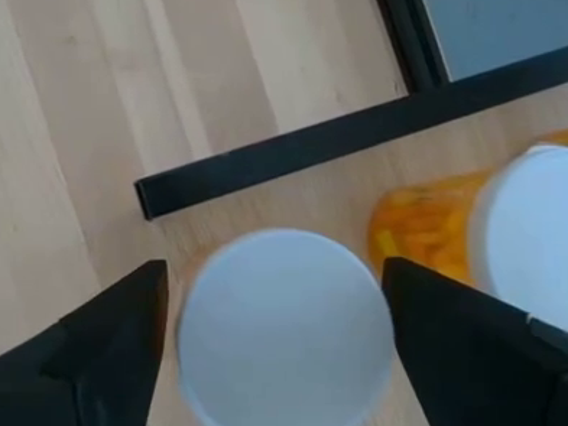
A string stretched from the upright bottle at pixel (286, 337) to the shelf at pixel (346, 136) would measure 6.5cm.
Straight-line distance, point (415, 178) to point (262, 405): 11.2cm.
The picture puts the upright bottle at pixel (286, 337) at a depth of 9.2cm.
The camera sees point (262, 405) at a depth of 9.1cm.
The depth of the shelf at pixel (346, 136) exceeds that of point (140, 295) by 5.2cm.
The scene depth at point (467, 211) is 12.2cm.
